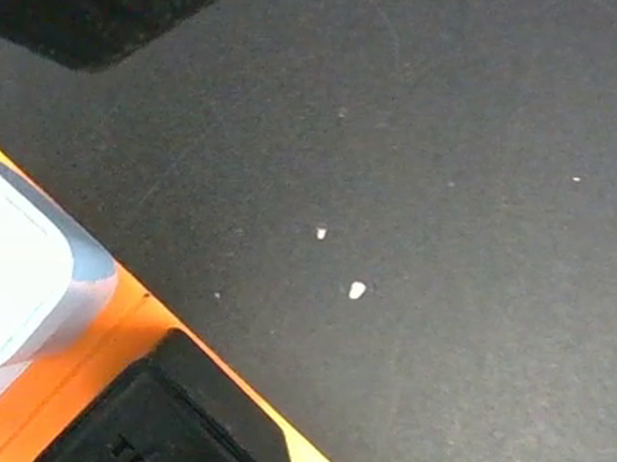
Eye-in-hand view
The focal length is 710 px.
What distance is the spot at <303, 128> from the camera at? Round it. 7 in
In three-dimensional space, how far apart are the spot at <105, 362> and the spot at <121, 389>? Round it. 2 in
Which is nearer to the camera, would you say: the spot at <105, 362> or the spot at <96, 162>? the spot at <105, 362>
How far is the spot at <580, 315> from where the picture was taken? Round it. 8 in
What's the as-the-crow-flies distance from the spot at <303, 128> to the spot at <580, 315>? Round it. 3 in
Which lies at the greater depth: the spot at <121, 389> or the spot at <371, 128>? the spot at <371, 128>
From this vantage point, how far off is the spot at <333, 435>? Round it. 7 in
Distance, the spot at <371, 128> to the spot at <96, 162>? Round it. 3 in
